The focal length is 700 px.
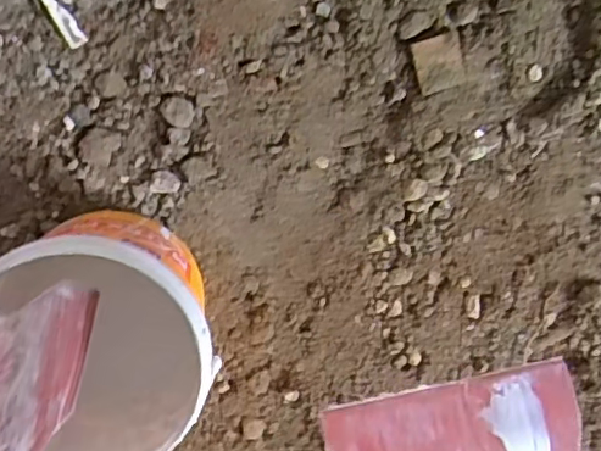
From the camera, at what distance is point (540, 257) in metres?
0.60

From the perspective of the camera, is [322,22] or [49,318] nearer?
[49,318]

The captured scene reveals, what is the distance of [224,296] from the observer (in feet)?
1.92

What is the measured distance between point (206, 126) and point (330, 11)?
13.5 centimetres

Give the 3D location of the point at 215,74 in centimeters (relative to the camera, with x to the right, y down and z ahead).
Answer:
(-6.8, -11.9, 55.8)

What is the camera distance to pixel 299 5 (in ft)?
1.84

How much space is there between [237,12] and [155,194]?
0.16 meters

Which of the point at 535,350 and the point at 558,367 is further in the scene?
the point at 535,350

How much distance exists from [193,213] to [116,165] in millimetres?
71

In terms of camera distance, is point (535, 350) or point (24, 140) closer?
point (24, 140)

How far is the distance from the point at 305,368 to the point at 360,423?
315mm

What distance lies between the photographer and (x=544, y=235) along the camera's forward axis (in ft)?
1.98

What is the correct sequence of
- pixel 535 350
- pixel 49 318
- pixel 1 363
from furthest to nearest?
pixel 535 350, pixel 49 318, pixel 1 363

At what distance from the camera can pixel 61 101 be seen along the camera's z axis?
21.82 inches

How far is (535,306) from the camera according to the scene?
1.996 feet

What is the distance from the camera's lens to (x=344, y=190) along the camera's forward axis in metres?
0.59

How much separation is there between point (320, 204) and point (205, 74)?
0.463 ft

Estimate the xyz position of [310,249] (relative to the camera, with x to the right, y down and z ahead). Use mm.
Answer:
(8, 20, 593)

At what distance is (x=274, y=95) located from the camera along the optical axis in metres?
0.57

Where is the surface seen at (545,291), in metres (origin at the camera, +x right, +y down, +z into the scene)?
(0.214, 0.058, 0.608)

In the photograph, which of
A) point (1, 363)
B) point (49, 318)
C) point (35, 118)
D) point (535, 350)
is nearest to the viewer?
point (1, 363)

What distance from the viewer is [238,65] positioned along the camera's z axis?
1.841 feet

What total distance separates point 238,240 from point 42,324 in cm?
21.5
